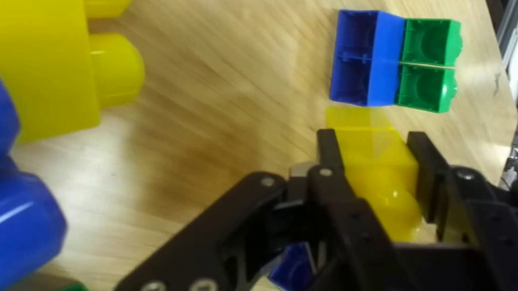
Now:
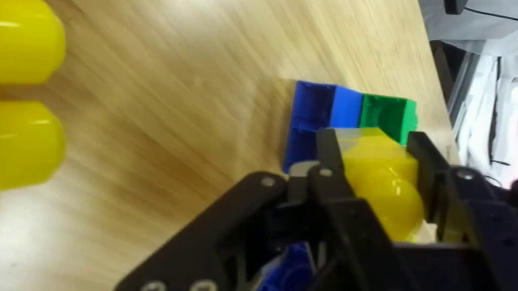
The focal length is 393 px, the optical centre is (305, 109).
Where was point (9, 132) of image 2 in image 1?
[101, 59]
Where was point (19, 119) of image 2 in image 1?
[106, 48]
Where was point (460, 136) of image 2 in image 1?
[511, 66]
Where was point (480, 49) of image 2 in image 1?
out of view
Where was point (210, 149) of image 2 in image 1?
[262, 78]
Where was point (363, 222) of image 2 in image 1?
on the gripper
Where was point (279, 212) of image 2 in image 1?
on the gripper
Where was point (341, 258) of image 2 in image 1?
on the gripper
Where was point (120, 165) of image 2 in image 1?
[187, 92]
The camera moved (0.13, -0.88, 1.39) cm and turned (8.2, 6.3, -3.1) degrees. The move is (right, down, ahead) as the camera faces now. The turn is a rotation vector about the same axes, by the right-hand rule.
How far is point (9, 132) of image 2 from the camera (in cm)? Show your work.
Same point in image 1: (101, 59)
Lens distortion: small
With the camera's turn undone = (101, 59) rotated by (-8.2, -6.3, 3.1) degrees = (47, 101)
Disparity in x = 47 - 9 = 38 px
Pixels from centre = 47 - 305 = -258 px
Depth = (focal length · move right - pixels from centre · move ahead) / disparity = (393 · 0.13 - (-258) · 1.39) / 38 = (51.09 - (-358.62)) / 38 = 409.71 / 38 = 10.8 cm
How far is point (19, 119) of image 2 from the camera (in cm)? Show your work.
Same point in image 1: (106, 48)
Lens distortion: small
With the camera's turn undone = (106, 48) rotated by (-8.2, -6.3, 3.1) degrees = (54, 90)
Disparity in x = 54 - 19 = 35 px
Pixels from centre = 54 - 305 = -251 px
Depth = (focal length · move right - pixels from centre · move ahead) / disparity = (393 · 0.13 - (-251) · 1.39) / 35 = (51.09 - (-348.89)) / 35 = 399.98 / 35 = 11.4 cm
